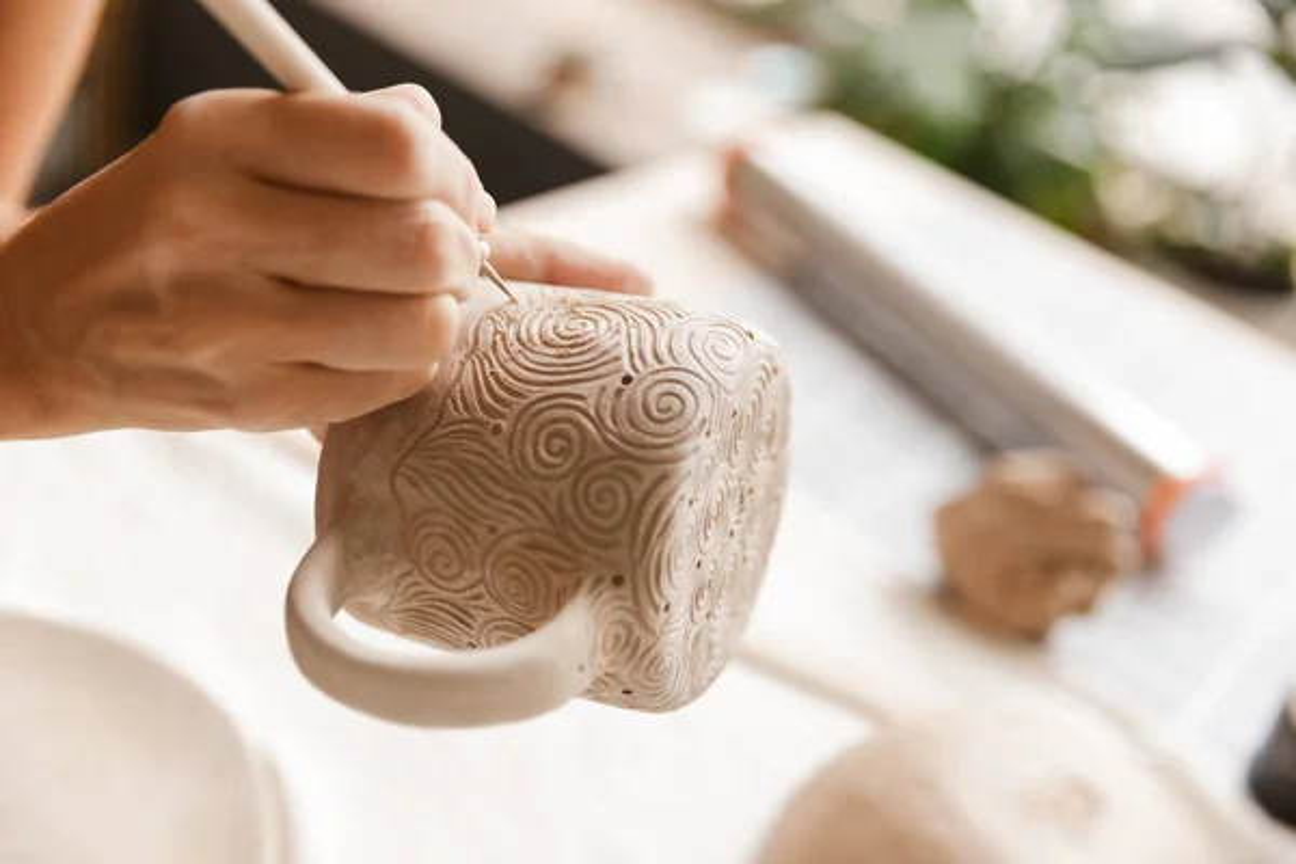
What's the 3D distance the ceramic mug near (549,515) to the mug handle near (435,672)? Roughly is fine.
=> 52 mm
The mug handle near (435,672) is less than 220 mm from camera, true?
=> no
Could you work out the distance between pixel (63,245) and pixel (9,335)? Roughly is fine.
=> 26 mm
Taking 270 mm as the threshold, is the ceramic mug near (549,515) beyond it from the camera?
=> yes
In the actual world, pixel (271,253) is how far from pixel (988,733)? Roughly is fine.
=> 284 mm
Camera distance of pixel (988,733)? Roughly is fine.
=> 576 mm
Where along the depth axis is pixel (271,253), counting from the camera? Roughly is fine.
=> 375 mm
